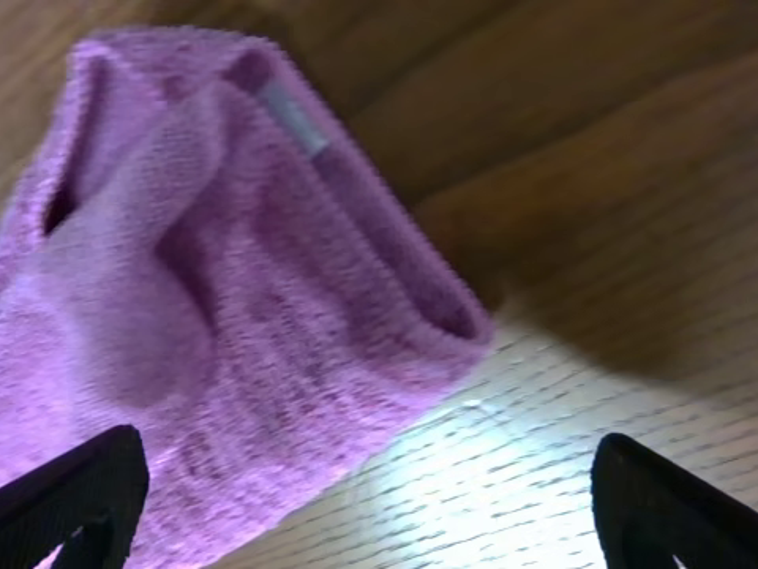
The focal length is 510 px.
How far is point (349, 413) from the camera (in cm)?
10.9
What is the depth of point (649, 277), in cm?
10.7
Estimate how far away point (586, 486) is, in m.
0.12
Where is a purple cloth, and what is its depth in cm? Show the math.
Location: (217, 301)
Edge pixels: (6, 212), (255, 534)
Apparent size = √((255 - 6)² + (534 - 212)²) = 407 px
Actual size ≈ 10.8 cm
Distance = focal length × actual size / apparent size = 510 × 10.8 / 407 = 13.5 cm
